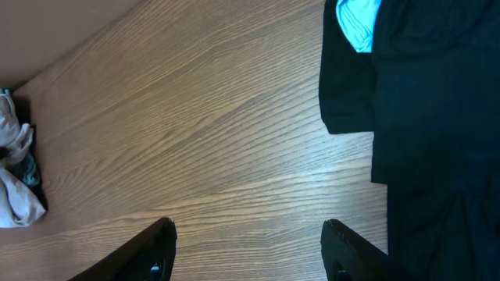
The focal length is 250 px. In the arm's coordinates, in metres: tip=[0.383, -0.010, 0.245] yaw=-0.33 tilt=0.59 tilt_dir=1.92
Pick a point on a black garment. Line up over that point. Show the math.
Black garment: pixel (433, 94)
Going straight down, the gripper lands at: (324, 170)
Error right in the picture ≈ 0.112 m
Error up in the picture ≈ 0.086 m
Picture right, in the arm's axes = (cos(yaw), sin(yaw)) = (cos(-0.33), sin(-0.33)) = (0.946, -0.324)
Picture up, in the arm's axes = (-sin(yaw), cos(yaw)) = (0.324, 0.946)
Move = error right × picture right + error up × picture up = 0.112 × (0.946, -0.324) + 0.086 × (0.324, 0.946) = (0.134, 0.045) m
Goal = tip + move = (0.383, -0.010) + (0.134, 0.045) = (0.517, 0.035) m
Distance to move = √(0.134² + 0.045²) = 0.141 m
Already lined up (within 0.02 m)? 0.141 ≥ 0.02, so no
